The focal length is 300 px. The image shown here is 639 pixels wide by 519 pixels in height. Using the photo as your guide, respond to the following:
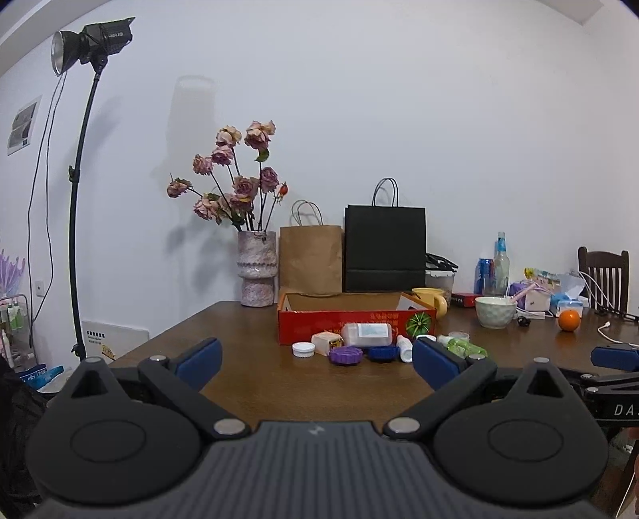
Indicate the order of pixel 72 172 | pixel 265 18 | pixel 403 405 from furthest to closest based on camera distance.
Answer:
1. pixel 265 18
2. pixel 72 172
3. pixel 403 405

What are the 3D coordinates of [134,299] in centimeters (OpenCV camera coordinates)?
(-76.2, 13.8, 106.5)

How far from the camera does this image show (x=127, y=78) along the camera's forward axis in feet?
3.282

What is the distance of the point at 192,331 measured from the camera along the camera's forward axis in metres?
0.630

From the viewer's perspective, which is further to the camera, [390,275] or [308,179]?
[308,179]

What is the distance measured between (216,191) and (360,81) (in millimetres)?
683

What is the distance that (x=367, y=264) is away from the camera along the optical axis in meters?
0.910

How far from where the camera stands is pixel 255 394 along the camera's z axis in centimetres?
37.3

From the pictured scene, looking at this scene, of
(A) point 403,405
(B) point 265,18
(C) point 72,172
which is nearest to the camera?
(A) point 403,405

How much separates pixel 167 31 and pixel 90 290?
4.271 feet

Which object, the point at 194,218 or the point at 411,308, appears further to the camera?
the point at 194,218

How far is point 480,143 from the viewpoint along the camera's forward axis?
96.0cm

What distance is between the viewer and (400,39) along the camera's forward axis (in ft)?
3.098

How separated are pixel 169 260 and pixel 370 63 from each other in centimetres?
109.9

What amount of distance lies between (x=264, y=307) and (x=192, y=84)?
0.959 metres

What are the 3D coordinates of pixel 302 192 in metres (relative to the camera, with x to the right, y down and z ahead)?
(-0.055, -0.254, 1.009)

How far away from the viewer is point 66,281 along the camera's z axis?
3.516ft

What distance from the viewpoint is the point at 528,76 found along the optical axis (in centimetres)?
91.1

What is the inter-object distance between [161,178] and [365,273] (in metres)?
0.858

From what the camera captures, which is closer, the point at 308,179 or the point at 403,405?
the point at 403,405

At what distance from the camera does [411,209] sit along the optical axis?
2.934 feet

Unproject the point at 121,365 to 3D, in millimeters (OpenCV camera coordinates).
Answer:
(-332, 168, 403)

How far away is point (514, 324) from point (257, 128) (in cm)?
85.8
